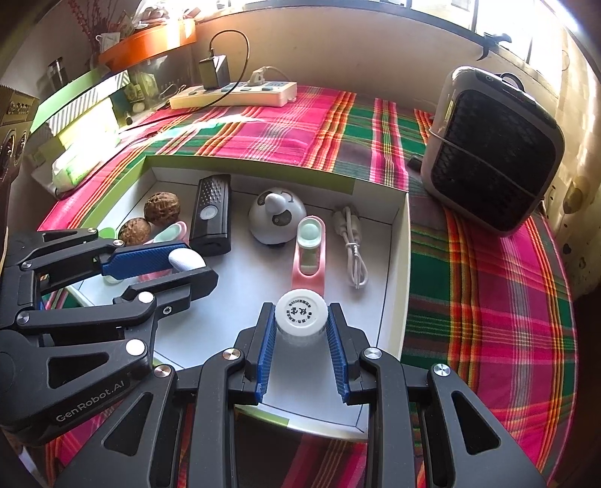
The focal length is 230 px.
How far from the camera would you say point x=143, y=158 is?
0.178 m.
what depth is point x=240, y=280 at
0.144 m.
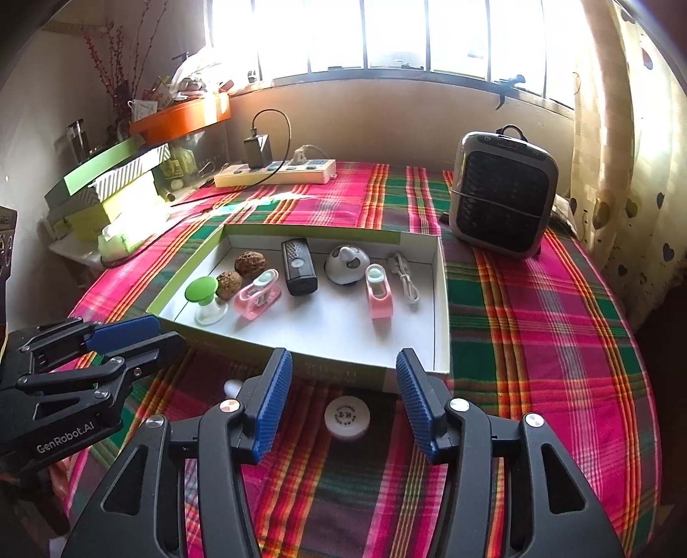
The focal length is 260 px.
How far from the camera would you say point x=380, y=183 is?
0.435 m.
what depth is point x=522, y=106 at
0.371 m.
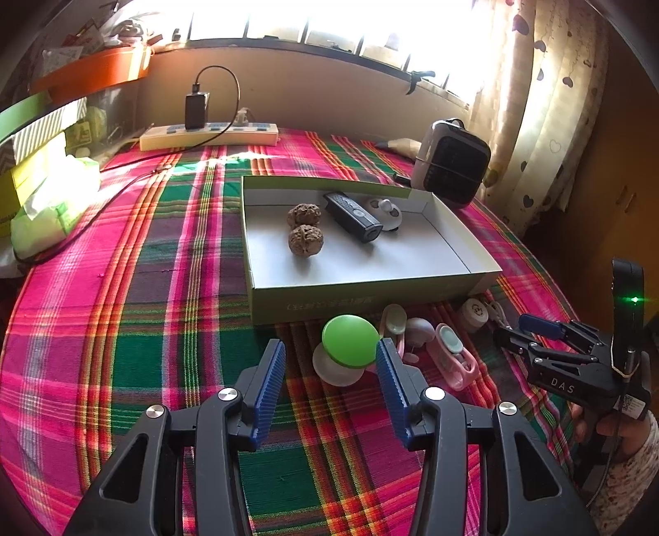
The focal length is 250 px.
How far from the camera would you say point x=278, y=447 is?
0.112 m.
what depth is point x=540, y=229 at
0.799 m.
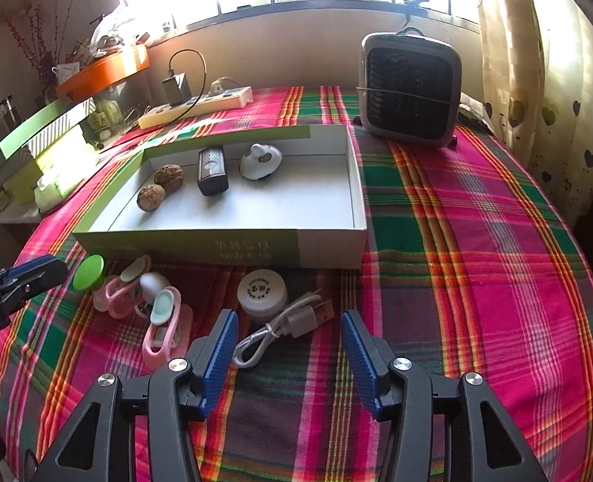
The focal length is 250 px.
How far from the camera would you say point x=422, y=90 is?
0.209 m.
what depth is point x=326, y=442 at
0.092 m.
